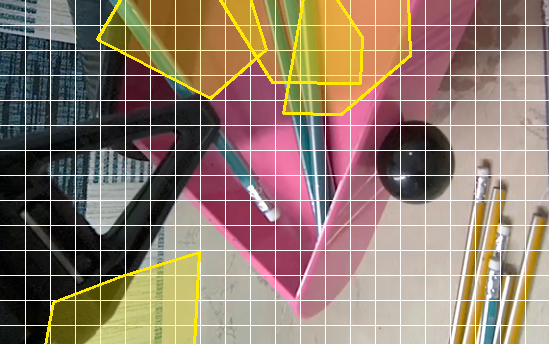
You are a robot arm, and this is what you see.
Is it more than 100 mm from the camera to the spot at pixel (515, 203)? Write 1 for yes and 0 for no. 1
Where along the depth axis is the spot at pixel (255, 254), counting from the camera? 237 mm.
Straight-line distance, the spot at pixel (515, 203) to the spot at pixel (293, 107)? 135 mm.
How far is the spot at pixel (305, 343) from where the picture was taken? 431 mm.
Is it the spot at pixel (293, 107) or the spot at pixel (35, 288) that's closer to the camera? The spot at pixel (35, 288).
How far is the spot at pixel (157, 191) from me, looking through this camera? 191 mm.
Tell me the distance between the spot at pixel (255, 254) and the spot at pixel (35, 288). 107 mm.
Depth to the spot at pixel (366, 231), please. 219 mm.
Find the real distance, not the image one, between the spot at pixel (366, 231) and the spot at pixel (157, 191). 95 mm.
